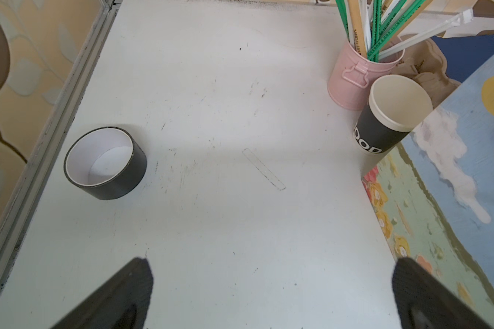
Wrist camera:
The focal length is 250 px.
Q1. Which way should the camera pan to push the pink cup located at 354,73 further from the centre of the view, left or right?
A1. left

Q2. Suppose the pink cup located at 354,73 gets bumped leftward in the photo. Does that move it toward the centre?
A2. yes

